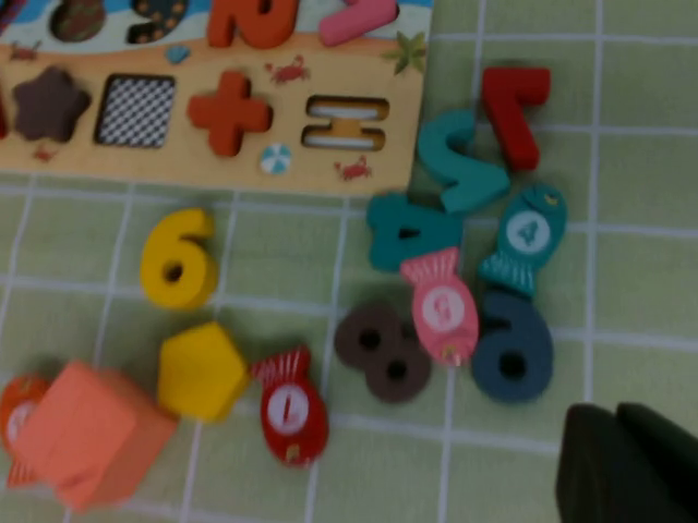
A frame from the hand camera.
Pick the nearer of point (x=29, y=193) and point (x=272, y=379).
Answer:
point (x=272, y=379)
Let me know the depth of point (x=43, y=266). In centimetres, please. A rough figure will do.
Answer:
30 cm
Need depth of point (x=552, y=398) from the camera. In centimetres, please. A rough figure will do.
Answer:
25 cm
How far does point (x=217, y=434) lie from the point of view of this shot in centimetres? A rough figure will do.
Answer:
27 cm
Looking at this photo, what's the depth of point (x=392, y=113) in centimetres? A rough figure will do.
Answer:
29 cm
What distance is point (x=170, y=50) from the camera at in centimetres? A rough figure will do.
Answer:
32 cm
Work out how far point (x=217, y=434) is from point (x=170, y=50). In centimetres, please. A rough figure will do.
Answer:
18 cm
